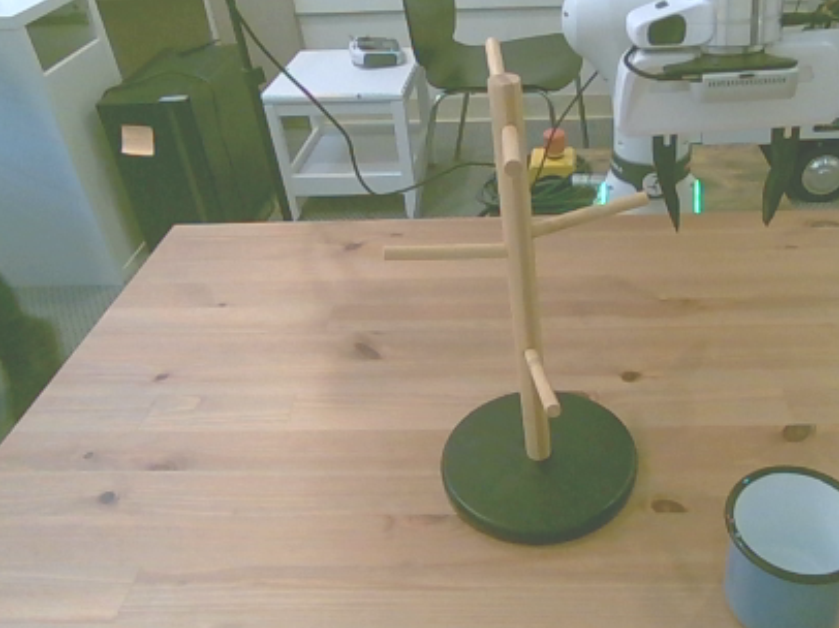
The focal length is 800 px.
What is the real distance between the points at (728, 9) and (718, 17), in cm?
1.0
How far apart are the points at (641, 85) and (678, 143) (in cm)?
6.7
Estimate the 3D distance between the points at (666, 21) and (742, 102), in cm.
10.4
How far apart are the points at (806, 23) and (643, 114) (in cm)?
15.6
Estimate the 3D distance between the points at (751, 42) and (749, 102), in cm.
6.2
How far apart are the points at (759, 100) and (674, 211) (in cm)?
12.6
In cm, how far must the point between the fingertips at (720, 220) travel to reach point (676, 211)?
4.8
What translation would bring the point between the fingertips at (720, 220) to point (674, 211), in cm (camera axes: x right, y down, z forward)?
-4.7, -0.7, -1.7
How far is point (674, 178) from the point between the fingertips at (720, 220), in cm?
6.9
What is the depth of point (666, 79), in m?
0.69
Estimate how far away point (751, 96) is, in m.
0.70
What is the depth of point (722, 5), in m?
0.64
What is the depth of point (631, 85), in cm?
68.9
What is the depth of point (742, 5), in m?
0.64
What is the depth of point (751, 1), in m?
0.64
